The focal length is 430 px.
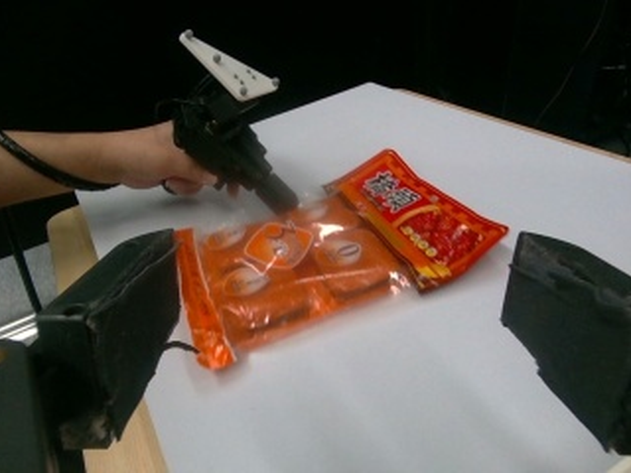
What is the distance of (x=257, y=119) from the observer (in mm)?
1378

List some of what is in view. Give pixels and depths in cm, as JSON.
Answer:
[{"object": "bag", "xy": [286, 270], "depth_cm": 35.6}]

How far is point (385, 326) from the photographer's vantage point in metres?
0.31

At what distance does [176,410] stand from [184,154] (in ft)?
0.78

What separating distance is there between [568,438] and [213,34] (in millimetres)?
1248

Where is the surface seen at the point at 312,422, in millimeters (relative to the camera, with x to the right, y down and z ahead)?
(-2, 113, 259)

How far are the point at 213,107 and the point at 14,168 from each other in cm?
20.1

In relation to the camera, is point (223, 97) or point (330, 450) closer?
point (330, 450)

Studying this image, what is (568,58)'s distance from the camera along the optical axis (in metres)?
1.35

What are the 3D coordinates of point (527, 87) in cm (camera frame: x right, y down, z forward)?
(71.0, -50.1, 146.0)

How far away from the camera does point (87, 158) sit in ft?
1.34

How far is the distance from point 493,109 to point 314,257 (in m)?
1.38

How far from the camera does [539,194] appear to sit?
16.54 inches

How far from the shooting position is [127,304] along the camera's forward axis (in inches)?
2.84

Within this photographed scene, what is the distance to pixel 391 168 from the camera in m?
0.44

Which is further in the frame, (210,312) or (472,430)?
(210,312)

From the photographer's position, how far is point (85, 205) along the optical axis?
1.683 feet

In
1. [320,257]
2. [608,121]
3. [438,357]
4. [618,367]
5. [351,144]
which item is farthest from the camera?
[608,121]
